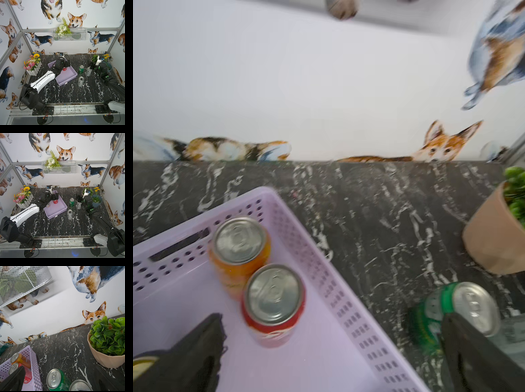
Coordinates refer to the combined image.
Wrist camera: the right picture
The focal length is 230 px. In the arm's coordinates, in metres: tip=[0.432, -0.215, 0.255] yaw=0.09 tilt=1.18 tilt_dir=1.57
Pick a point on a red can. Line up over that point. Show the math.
Red can: at (273, 304)
Spot straight below the gripper: (290, 375)
Gap right in the image ≈ -0.030 m
Gap up in the image ≈ 0.043 m
Image right, in the arm's axes = (cos(yaw), sin(yaw)) = (cos(0.09), sin(0.09)) = (0.996, 0.090)
Image up, in the arm's axes = (-sin(yaw), cos(yaw)) = (-0.090, 0.996)
Move = gap right × image right + gap up × image up = -0.030 × (0.996, 0.090) + 0.043 × (-0.090, 0.996) = (-0.034, 0.040) m
Goal = tip + move = (0.432, -0.215) + (-0.034, 0.040) = (0.398, -0.175) m
Length of the move = √((-0.034)² + 0.040²) = 0.052 m
Lined up to begin with (within 0.02 m)? 0.052 ≥ 0.02, so no
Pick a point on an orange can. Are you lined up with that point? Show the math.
Orange can: at (240, 252)
Spot straight below the gripper: (290, 375)
Gap right in the image ≈ -0.072 m
Gap up in the image ≈ 0.089 m
Image right, in the arm's axes = (cos(yaw), sin(yaw)) = (cos(0.09), sin(0.09)) = (0.996, 0.090)
Image up, in the arm's axes = (-sin(yaw), cos(yaw)) = (-0.090, 0.996)
Move = gap right × image right + gap up × image up = -0.072 × (0.996, 0.090) + 0.089 × (-0.090, 0.996) = (-0.080, 0.082) m
Goal = tip + move = (0.432, -0.215) + (-0.080, 0.082) = (0.352, -0.133) m
Length of the move = √((-0.080)² + 0.082²) = 0.115 m
Lined up (within 0.02 m)? 0.115 ≥ 0.02, so no
